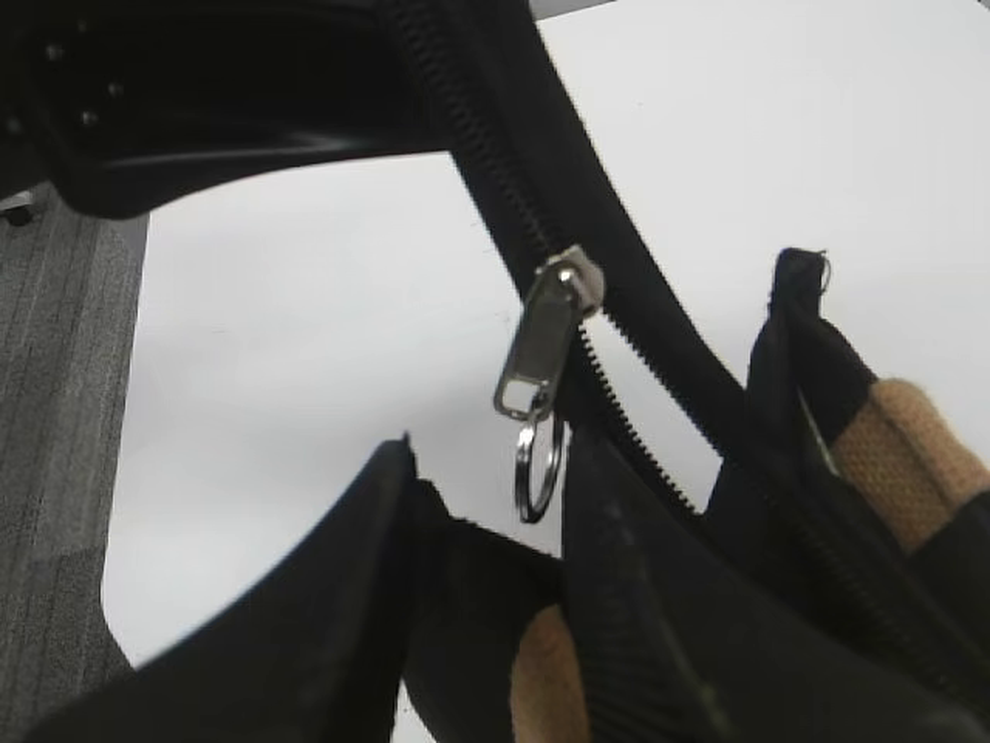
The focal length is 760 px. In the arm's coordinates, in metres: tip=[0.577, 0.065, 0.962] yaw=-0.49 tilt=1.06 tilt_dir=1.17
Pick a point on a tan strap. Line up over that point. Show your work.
Tan strap: pixel (913, 449)
Spot straight below the gripper: (562, 726)
Error right in the image: about 0.075 m
Error up in the image: about 0.015 m
Image right, in the arm's axes = (cos(yaw), sin(yaw)) = (cos(-0.49), sin(-0.49)) = (0.882, -0.471)
Image up, in the arm's axes = (-sin(yaw), cos(yaw)) = (0.471, 0.882)
Move = error right * image right + error up * image up = 0.075 * (0.882, -0.471) + 0.015 * (0.471, 0.882) = (0.073, -0.022) m
New position = tip + move = (0.577, 0.065) + (0.073, -0.022) = (0.650, 0.043) m
Distance to move = sqrt(0.073^2 + (-0.022)^2) = 0.076 m
Already lined up (within 0.02 m)? 0.076 >= 0.02, so no
